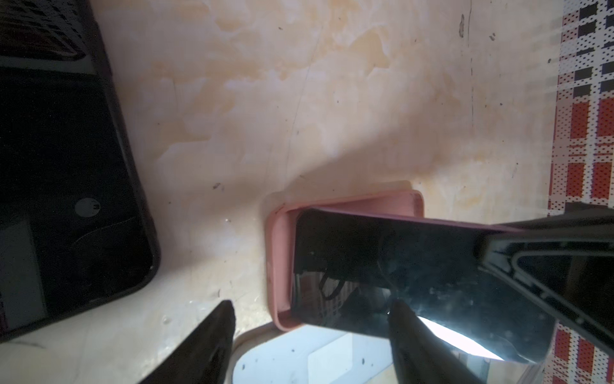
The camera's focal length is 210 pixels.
* **distance camera to the spot at (58, 117):** 7.9 centimeters
* **depth excess of the spot at (521, 97) over the spot at (109, 58):** 24.1 centimeters
* **dist the spot at (521, 97) to the spot at (305, 108):** 38.8 centimeters
